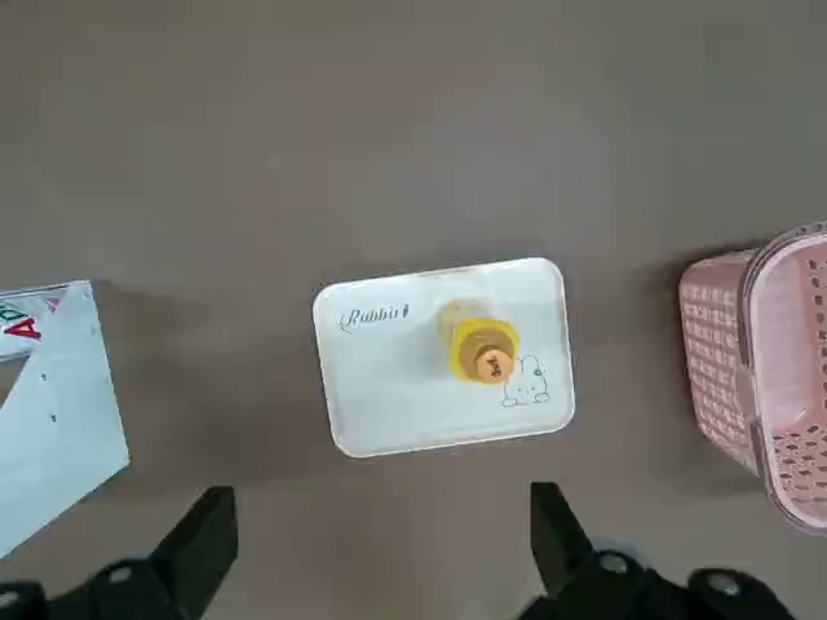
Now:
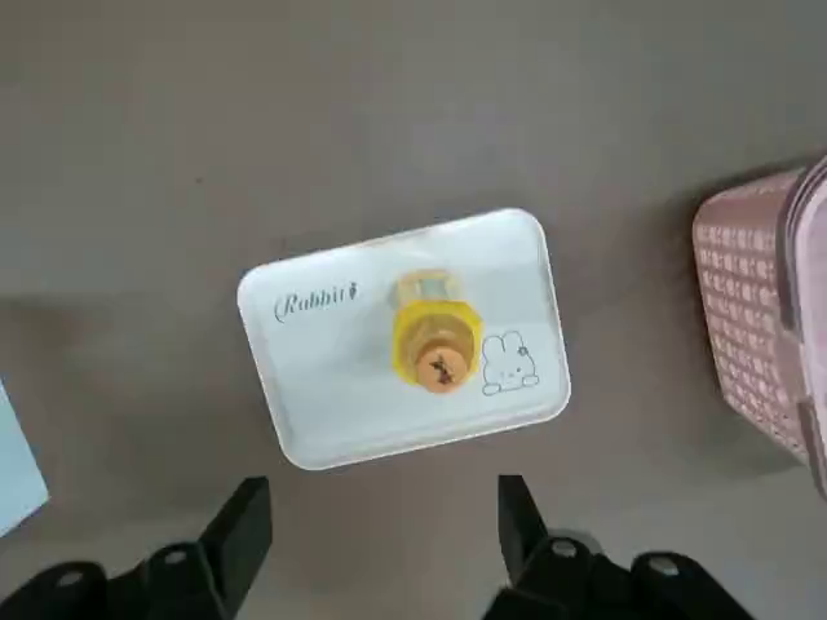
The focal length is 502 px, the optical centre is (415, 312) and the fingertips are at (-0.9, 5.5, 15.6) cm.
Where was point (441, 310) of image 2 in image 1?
[491, 325]
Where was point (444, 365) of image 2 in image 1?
[497, 363]
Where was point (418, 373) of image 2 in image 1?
[476, 368]
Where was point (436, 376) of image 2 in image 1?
[490, 371]
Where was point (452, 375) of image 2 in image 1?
[502, 371]
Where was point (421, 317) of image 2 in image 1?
[476, 328]
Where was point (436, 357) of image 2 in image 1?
[491, 356]
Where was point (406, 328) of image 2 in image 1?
[465, 336]
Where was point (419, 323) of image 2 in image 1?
[474, 333]
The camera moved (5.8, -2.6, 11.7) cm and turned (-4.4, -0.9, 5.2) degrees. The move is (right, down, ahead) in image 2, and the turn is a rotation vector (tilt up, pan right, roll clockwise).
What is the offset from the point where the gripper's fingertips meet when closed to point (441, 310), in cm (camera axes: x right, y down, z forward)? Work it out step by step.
Same point in image 1: (491, 325)
Lens distortion: small
With the camera's turn undone = (491, 325) rotated by (4.4, 0.9, -5.2) degrees = (498, 279)
Parallax in x = 498 − 441 = 57 px
Pixels from centre = 498 − 415 = 83 px
Depth = (focal length × move right − pixels from centre × move ahead) ÷ parallax = (502 × 5.8 − 83 × 11.7) ÷ 57 = (2911.6 − 971.1) ÷ 57 = 1940.5 ÷ 57 = 34.0 cm
Right of the camera = (x − centre x) × depth ÷ focal length = (441 − 415) × 34.0 ÷ 502 = 1.8 cm
Down from the camera = (y − centre y) × depth ÷ focal length = (310 − 312) × 34.0 ÷ 502 = -0.1 cm
From the fingertips = (right, down, depth) − fingertips = (1.8, -0.1, 34.0) − (-0.9, 5.5, 15.6) = (2.7, -5.6, 18.4) cm
Between the fingers? no
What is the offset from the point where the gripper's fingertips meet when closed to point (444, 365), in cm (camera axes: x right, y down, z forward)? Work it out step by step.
Same point in image 1: (497, 363)
Lens distortion: small
With the camera's turn undone = (497, 363) rotated by (4.4, 0.9, -5.2) degrees = (507, 316)
Parallax in x = 507 − 444 = 63 px
Pixels from centre = 507 − 415 = 92 px
Depth = (focal length × move right − pixels from centre × move ahead) ÷ parallax = (502 × 5.8 − 92 × 11.7) ÷ 63 = (2911.6 − 1076.4) ÷ 63 = 1835.2 ÷ 63 = 29.1 cm
Right of the camera = (x − centre x) × depth ÷ focal length = (444 − 415) × 29.1 ÷ 502 = 1.7 cm
Down from the camera = (y − centre y) × depth ÷ focal length = (365 − 312) × 29.1 ÷ 502 = 3.1 cm
From the fingertips = (right, down, depth) − fingertips = (1.7, 3.1, 29.1) − (-0.9, 5.5, 15.6) = (2.6, -2.4, 13.5) cm
Between the fingers? no
